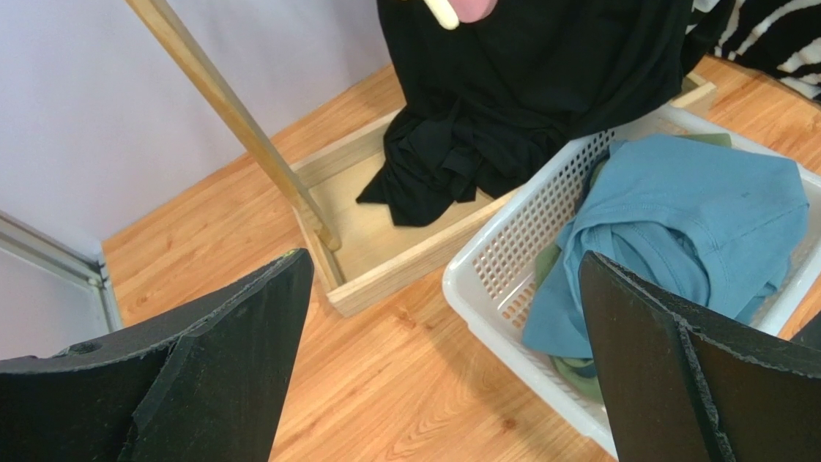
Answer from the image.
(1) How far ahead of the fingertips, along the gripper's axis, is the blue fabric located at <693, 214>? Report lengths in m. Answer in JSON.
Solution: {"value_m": 0.193}
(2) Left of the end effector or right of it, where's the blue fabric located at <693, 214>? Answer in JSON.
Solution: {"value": "right"}
